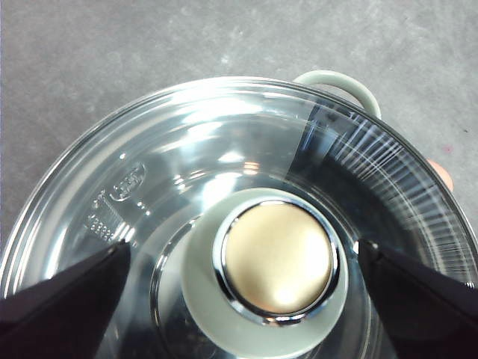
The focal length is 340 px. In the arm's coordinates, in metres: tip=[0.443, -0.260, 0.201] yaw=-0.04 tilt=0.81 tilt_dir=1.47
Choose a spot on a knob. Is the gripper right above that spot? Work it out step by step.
Knob: pixel (272, 258)
Spot straight below the gripper: (244, 248)
Offset right in the picture ≈ 0.010 m
Offset up in the picture ≈ -0.006 m
Picture right, in the arm's axes = (cos(yaw), sin(yaw)) = (cos(-0.04), sin(-0.04)) = (0.999, -0.040)
Picture up, in the arm's axes = (-sin(yaw), cos(yaw)) = (0.040, 0.999)
Move = offset right × picture right + offset up × picture up = 0.010 × (0.999, -0.040) + (-0.006) × (0.040, 0.999) = (0.010, -0.006) m
Target = tip + move = (0.443, -0.260) + (0.010, -0.006) = (0.453, -0.266) m
Distance to move = √(0.010² + (-0.006)²) = 0.012 m
Lined up (within 0.02 m)? 0.012 < 0.02, so yes
